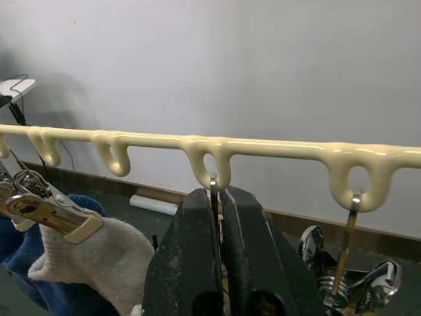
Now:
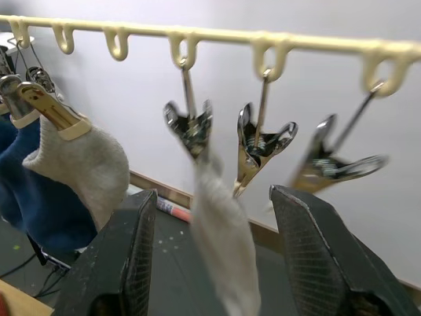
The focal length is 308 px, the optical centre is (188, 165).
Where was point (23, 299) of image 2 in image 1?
out of view
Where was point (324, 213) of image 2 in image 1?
on the gripper
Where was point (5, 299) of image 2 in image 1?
out of view
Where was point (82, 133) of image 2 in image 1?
moved
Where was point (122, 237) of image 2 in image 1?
on the gripper
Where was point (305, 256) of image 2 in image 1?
on the gripper
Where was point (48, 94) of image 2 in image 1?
moved
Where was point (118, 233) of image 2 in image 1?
on the gripper
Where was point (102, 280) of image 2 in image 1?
on the gripper
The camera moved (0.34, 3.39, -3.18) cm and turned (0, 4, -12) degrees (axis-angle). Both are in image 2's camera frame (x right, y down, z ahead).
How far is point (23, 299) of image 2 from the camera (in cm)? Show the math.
Same point in image 1: out of view, so can't triangulate
Depth ≈ 31.1 cm
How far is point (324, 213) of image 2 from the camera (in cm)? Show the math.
Same point in image 1: it moves with the camera, so can't triangulate
Depth ≈ 7.7 cm
